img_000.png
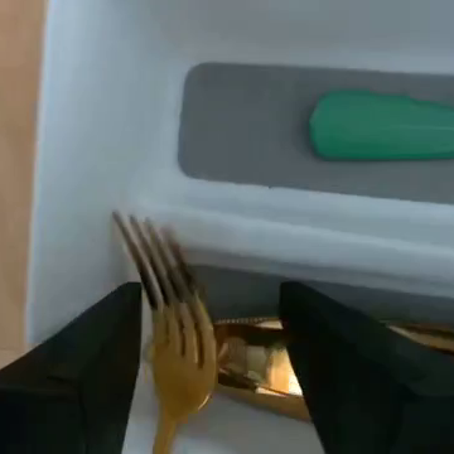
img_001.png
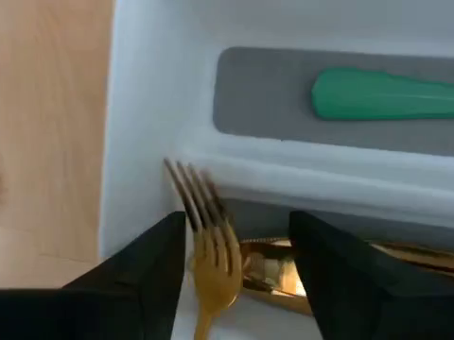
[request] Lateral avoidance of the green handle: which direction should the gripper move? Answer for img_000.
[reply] Left
